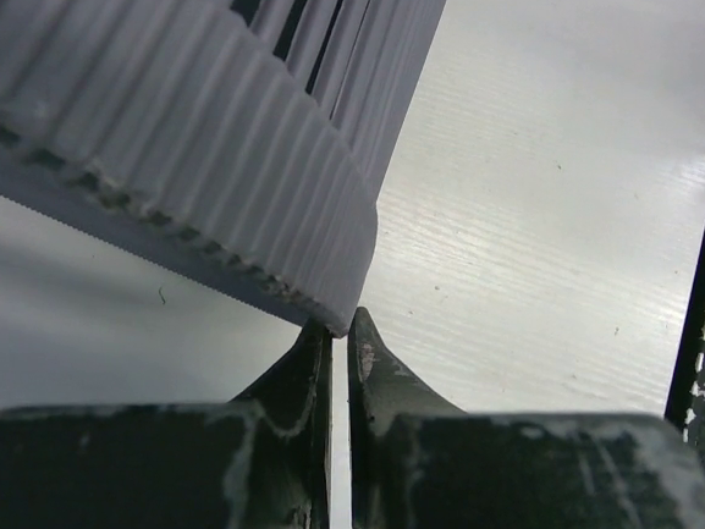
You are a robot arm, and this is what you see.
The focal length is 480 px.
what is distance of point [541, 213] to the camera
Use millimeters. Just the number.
288

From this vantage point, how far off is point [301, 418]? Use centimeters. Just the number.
7.0

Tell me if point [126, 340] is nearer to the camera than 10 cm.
No.

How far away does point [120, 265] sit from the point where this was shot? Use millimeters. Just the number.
249

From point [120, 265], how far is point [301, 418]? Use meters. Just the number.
0.214

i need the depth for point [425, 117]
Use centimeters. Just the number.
28.0

